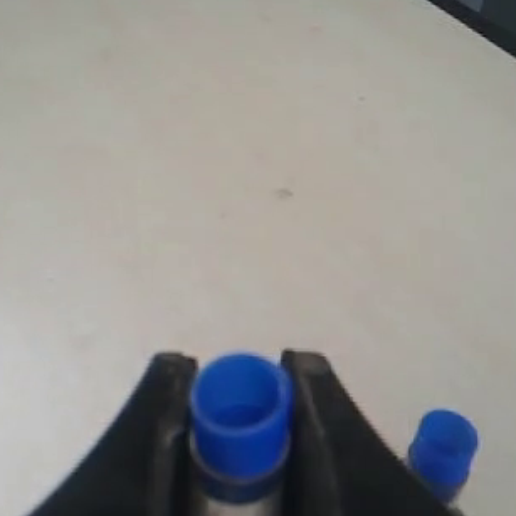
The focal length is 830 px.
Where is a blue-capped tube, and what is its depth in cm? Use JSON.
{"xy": [239, 402], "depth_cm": 10.2}
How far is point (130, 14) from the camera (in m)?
0.53
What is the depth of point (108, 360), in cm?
31.9
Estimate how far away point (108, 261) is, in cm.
35.9
